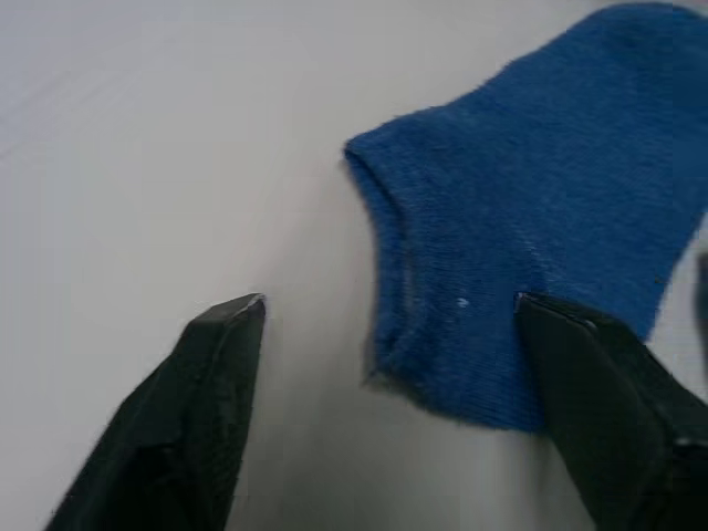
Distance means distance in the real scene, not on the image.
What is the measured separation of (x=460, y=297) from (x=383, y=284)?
17 mm

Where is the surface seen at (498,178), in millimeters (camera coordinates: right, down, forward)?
(38, -22, 113)

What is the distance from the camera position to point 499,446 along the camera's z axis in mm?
86

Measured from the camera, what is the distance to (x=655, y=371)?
0.064 metres

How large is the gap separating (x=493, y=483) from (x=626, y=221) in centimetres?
7.6

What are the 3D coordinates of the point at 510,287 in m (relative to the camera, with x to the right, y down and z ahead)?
(0.036, 0.005, 0.099)

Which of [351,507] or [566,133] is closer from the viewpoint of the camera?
[351,507]

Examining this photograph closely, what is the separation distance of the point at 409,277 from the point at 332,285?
20 millimetres

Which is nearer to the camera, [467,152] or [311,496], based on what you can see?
[311,496]

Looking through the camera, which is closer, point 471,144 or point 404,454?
point 404,454

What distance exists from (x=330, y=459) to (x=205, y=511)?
0.028 metres

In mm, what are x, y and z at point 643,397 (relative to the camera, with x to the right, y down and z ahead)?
(41, 19, 61)

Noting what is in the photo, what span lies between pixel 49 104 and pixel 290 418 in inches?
6.01

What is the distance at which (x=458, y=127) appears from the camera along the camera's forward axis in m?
0.120

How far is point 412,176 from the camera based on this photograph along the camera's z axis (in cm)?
10.7

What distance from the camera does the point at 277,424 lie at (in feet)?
0.297

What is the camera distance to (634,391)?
0.062 metres

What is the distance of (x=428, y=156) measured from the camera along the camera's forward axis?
0.111 metres

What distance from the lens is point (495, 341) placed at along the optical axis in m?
0.093

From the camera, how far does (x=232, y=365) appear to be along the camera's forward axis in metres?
0.077
